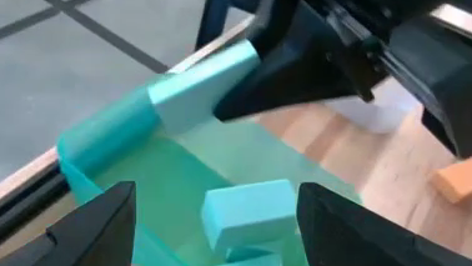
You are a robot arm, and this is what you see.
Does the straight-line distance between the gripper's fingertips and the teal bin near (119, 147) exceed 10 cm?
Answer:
yes
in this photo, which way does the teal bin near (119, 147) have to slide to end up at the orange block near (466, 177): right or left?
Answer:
right
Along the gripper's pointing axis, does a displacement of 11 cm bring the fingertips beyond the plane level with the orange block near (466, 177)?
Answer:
no
